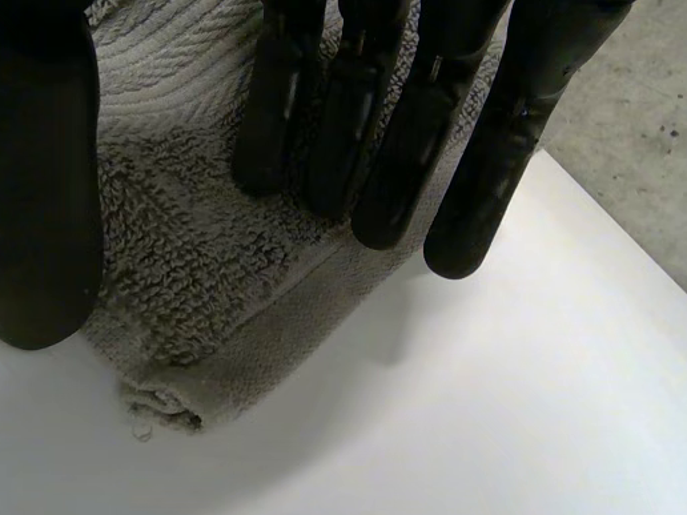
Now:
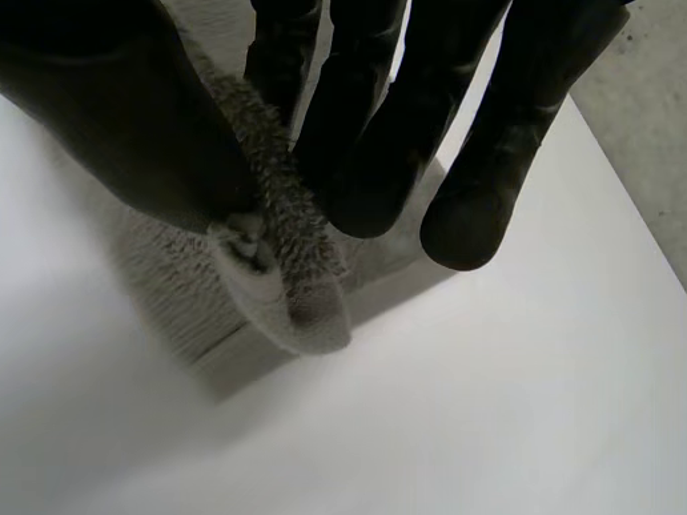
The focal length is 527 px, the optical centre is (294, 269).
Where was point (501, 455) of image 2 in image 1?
out of view
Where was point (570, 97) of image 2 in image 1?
[607, 215]
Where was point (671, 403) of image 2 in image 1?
out of view
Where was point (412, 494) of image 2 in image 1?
out of view
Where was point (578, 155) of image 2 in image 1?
[652, 289]
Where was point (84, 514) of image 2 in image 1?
out of view
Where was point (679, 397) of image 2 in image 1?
out of view
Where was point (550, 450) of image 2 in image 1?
out of view
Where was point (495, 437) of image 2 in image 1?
out of view
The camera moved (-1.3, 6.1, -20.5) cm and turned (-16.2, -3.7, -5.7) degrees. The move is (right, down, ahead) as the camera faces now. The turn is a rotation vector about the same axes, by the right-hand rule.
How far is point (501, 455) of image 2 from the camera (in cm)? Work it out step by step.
Match in image 1: out of view, so can't triangulate
Depth ~ 32.3 cm
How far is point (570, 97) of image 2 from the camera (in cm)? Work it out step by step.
Match in image 1: (607, 215)
Lens distortion: small
With the camera's turn undone = (607, 215) rotated by (16.2, 3.7, 5.7) degrees = (690, 88)
Disparity in x = 690 - 570 = 120 px
Pixels from centre = 690 - 294 = 396 px
Depth = (focal length * move right - pixels from centre * move ahead) / disparity = (527 * (-1.3) - 396 * (-20.5)) / 120 = (-685.1 - (-8118)) / 120 = 7432.9 / 120 = 61.9 cm
